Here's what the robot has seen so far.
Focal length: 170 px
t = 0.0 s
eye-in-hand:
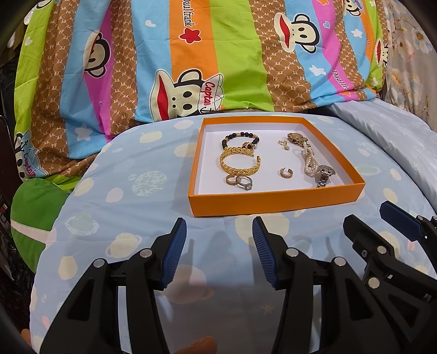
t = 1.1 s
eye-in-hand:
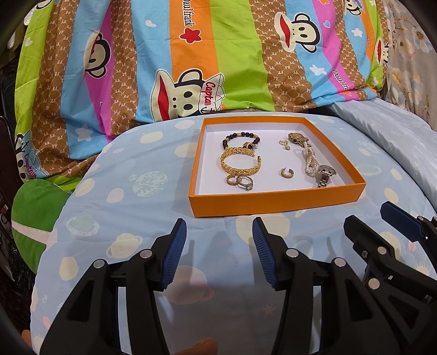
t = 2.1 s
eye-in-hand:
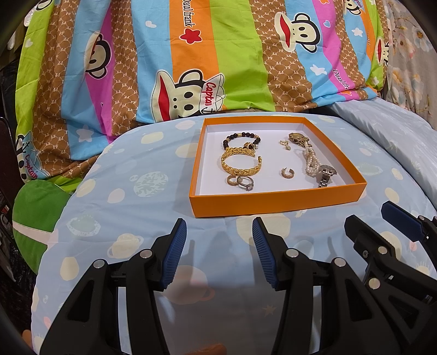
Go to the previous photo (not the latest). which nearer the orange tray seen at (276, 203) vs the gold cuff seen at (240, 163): the orange tray
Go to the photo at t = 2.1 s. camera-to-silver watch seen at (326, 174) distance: 18.4 centimeters
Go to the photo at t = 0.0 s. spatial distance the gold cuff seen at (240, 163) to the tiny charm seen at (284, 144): 9.8 centimeters
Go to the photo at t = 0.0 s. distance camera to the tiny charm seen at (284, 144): 27.5 centimeters
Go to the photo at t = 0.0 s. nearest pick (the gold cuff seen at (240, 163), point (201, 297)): point (201, 297)
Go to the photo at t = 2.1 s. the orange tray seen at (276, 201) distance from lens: 15.7 centimeters
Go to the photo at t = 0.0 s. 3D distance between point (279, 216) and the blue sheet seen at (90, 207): 25.1 centimeters
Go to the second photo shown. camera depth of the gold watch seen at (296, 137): 27.0 centimeters
